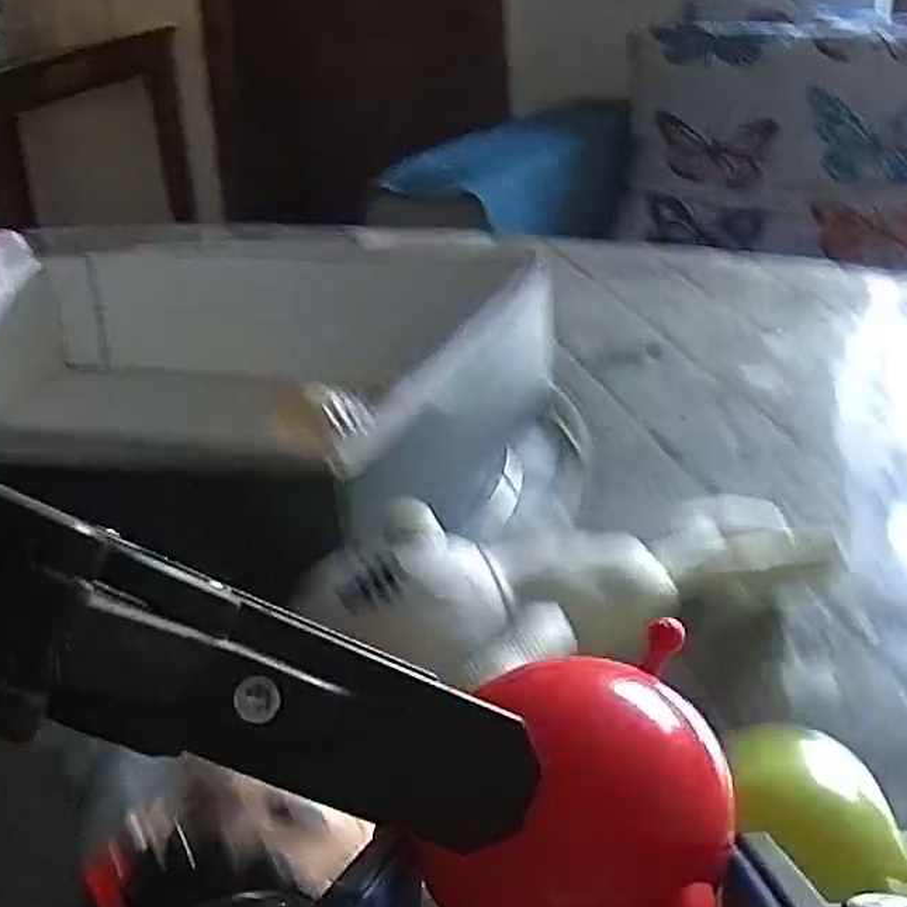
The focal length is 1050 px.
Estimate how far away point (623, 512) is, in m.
0.38
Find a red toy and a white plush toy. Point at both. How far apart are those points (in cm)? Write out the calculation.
Red toy: pixel (612, 868), depth ~ 12.4 cm
White plush toy: pixel (425, 595), depth ~ 26.4 cm
Difference across the image ~ 5.4 cm
Depth difference = 26.4 - 12.4 = 14.0 cm
Total distance = sqrt(difference across the image**2 + depth difference**2) = sqrt(5.4**2 + 14.0**2) = 15.0 cm
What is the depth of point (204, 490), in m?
0.29
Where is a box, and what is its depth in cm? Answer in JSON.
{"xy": [166, 391], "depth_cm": 48.4}
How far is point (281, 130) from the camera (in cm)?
251.0
